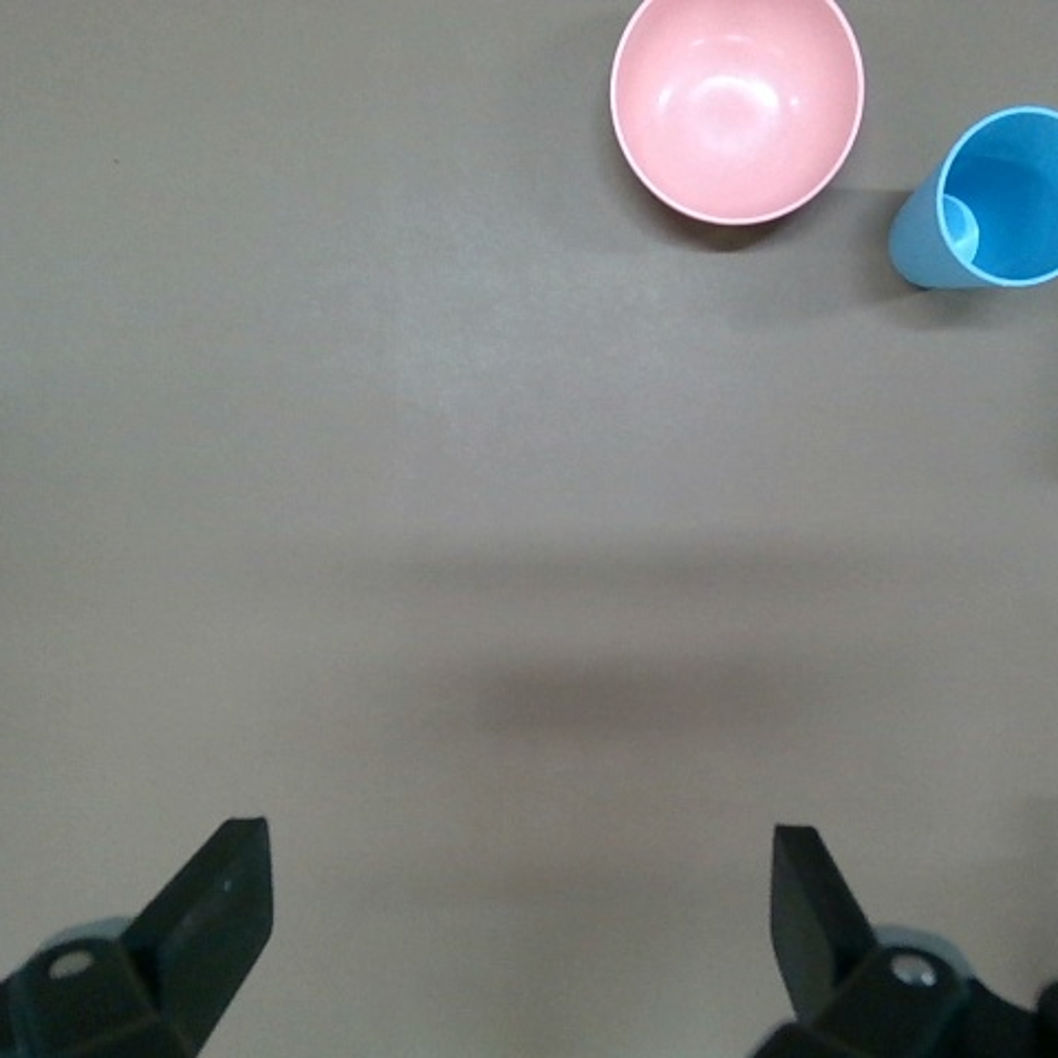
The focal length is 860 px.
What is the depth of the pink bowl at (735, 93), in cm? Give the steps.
Actual size ≈ 13.6 cm
Opposite edges: (611, 112), (860, 112)
Size in the image = 860 − 611 = 249 px
Distance = focal length × actual size / size in the image = 860 × 13.6 / 249 = 47.0 cm
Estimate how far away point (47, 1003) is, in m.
0.10
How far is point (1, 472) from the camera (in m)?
0.53
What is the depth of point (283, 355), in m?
0.52
